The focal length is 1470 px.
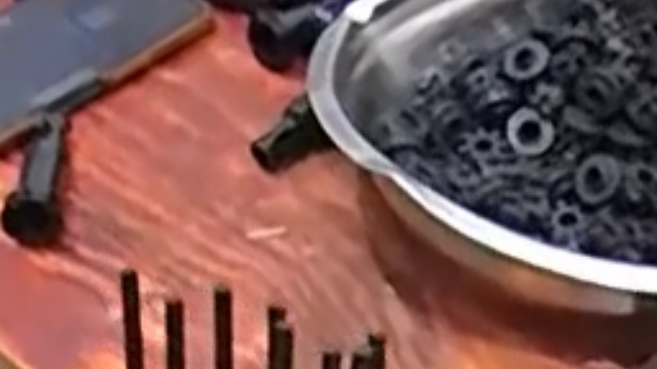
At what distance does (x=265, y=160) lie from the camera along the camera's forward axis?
0.613 m

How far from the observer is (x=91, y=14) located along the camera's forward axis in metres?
0.686

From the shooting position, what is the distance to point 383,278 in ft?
1.855

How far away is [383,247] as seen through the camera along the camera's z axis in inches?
22.73

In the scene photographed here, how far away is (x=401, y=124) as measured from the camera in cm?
59.4

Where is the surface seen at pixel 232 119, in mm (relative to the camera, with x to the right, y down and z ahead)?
(-42, -29, 646)

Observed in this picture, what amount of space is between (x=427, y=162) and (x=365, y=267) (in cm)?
4.8

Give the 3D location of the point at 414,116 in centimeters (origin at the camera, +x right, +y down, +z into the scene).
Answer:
(3.5, -2.7, 59.5)

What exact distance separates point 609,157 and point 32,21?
0.280 meters

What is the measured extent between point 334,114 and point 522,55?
0.088m

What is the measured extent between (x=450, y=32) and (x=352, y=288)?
13.2 centimetres

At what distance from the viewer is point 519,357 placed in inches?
21.02

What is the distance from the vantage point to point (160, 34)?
679 millimetres

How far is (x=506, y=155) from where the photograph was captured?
0.594 meters

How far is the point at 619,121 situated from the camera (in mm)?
575

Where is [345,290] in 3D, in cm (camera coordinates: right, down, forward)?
(0.6, 4.1, 56.3)
